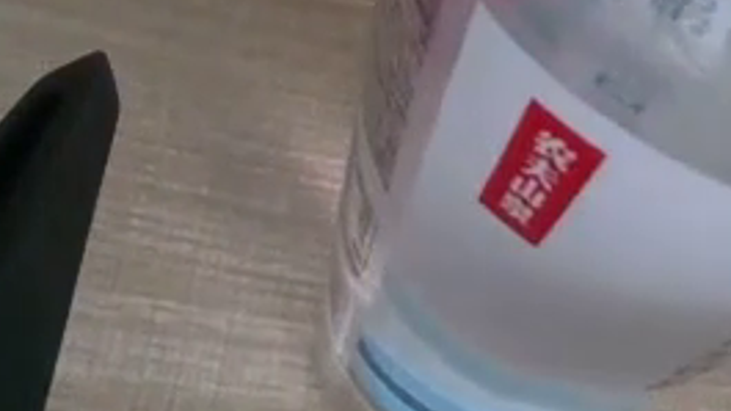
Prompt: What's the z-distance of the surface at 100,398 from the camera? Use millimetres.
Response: 191 mm.

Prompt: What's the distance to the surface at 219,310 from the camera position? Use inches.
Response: 7.9 in.

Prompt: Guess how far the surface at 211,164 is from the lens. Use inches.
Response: 8.4 in.

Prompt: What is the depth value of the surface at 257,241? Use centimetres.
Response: 20.8 cm.

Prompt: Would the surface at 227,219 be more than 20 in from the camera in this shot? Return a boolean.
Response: False

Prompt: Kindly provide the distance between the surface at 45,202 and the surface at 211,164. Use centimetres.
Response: 12.0 cm.

